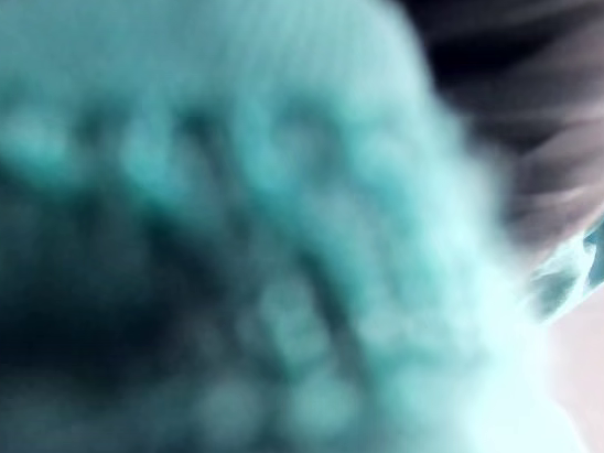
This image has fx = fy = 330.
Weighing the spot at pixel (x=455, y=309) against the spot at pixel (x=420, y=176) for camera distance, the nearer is the spot at pixel (x=455, y=309).
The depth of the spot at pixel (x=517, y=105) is 8.1 cm.
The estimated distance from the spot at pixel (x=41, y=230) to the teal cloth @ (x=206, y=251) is 2.1 cm.
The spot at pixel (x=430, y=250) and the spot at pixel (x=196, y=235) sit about 4.6 cm from each other.
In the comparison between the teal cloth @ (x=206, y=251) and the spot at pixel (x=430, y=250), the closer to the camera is the teal cloth @ (x=206, y=251).
